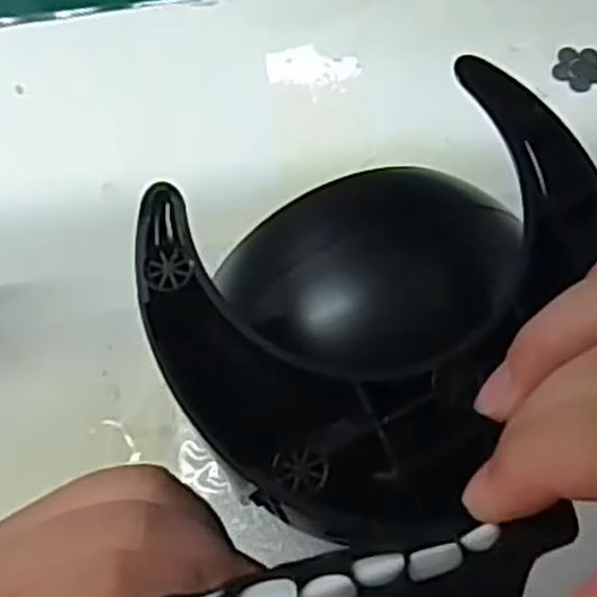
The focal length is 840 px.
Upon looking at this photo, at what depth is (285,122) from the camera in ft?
1.301

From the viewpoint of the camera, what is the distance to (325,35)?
41.5 cm

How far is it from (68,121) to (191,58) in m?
0.066

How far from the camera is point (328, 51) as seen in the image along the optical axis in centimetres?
41.1

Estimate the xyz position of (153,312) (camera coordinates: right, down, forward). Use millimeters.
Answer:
(-33, 3, 201)

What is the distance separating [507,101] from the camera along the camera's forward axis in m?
0.211

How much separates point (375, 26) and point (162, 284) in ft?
0.860

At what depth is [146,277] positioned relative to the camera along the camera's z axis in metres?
0.202

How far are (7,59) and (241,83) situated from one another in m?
0.113

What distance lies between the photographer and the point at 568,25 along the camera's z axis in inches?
15.97

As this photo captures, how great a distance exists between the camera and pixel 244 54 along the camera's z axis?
41.3cm

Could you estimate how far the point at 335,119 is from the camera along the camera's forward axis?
0.395 metres

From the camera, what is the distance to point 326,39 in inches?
16.32

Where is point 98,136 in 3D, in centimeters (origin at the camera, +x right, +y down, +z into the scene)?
(-9.0, -7.6, 39.8)

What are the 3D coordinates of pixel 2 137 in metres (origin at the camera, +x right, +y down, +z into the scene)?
(-0.133, -0.075, 0.401)

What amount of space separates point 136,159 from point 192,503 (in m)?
0.220
